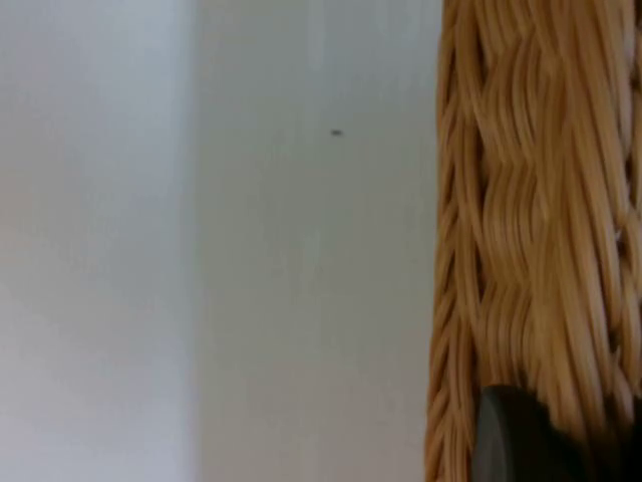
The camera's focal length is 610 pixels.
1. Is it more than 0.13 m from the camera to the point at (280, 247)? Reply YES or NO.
YES.
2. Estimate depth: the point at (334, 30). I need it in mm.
240 mm.
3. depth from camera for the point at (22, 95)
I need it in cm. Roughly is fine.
22 cm.
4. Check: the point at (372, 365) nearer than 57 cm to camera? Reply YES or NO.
YES.
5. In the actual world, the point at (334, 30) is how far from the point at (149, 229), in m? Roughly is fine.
0.10 m.
